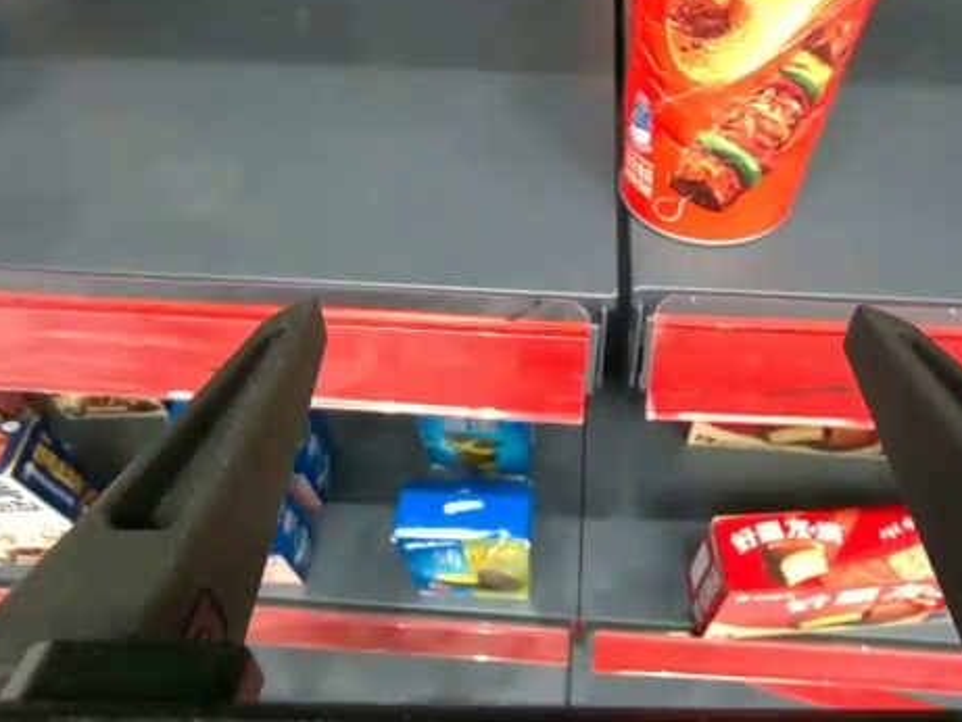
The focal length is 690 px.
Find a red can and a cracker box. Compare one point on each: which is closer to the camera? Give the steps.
Red can: at (746, 34), depth ~ 18.6 cm
Cracker box: at (802, 568), depth ~ 43.6 cm
Depths: 18.6 < 43.6
Answer: red can
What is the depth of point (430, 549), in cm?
43.8
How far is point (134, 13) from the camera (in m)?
0.358
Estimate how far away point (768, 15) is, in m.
0.182
